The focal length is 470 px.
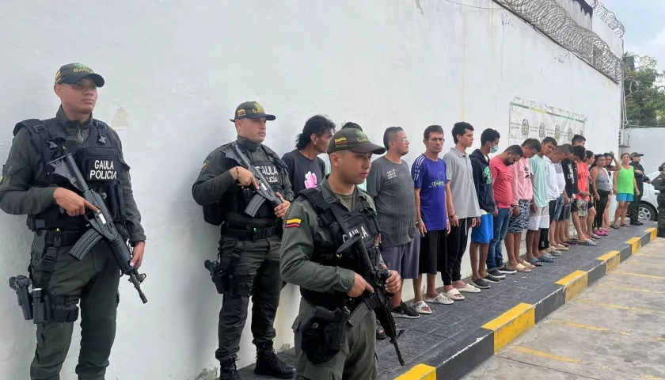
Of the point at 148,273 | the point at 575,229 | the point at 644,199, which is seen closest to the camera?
the point at 148,273

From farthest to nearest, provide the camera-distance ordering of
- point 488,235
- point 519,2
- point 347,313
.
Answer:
point 519,2 > point 488,235 > point 347,313

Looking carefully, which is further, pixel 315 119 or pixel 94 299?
pixel 315 119

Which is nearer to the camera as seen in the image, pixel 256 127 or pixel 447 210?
pixel 256 127

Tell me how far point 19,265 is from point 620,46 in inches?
610

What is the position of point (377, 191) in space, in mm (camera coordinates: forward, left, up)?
(4137, -394, -17)

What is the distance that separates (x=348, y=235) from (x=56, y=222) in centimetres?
135

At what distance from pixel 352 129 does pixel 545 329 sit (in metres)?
3.71

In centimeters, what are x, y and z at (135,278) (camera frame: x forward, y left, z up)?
(231, 97, -43)

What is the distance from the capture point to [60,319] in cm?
212

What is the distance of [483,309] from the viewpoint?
479cm

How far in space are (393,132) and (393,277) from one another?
230 centimetres

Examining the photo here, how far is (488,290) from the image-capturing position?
5.52 m

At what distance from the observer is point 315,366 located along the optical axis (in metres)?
2.04

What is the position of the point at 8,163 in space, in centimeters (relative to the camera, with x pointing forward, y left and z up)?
(211, 145, 12)

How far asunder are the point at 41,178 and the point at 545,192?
259 inches

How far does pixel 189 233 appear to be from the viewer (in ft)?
10.1

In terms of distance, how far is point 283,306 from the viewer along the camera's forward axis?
374cm

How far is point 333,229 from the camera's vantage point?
2062mm

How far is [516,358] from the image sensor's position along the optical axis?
4020 mm

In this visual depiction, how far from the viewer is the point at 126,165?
243cm

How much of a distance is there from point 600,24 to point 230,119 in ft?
39.2

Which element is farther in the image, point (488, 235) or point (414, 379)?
point (488, 235)
